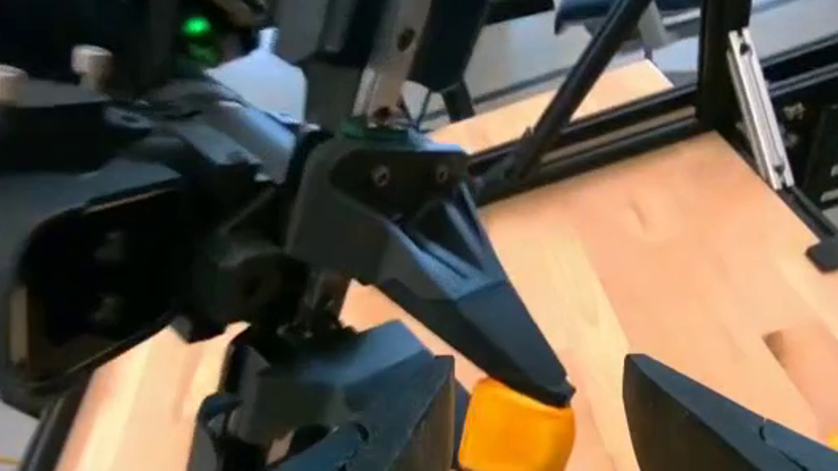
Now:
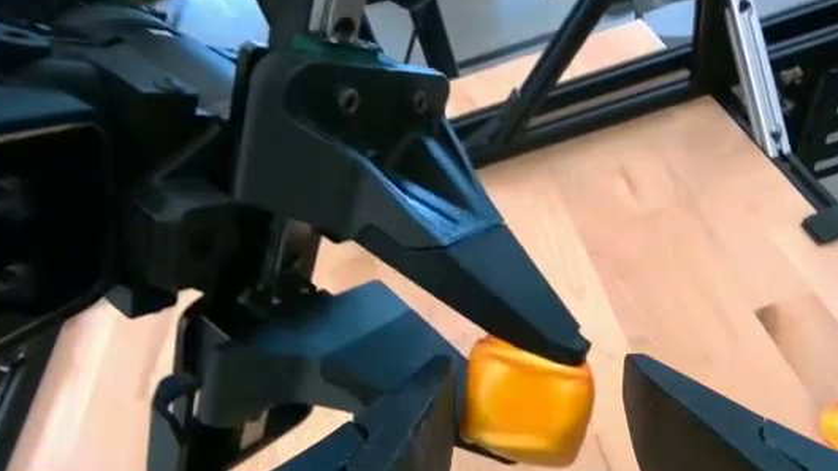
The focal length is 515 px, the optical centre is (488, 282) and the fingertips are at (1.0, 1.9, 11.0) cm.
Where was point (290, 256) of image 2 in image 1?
[324, 297]
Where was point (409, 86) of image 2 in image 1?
[433, 162]
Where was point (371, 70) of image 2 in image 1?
[402, 152]
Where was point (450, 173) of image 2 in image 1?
[464, 235]
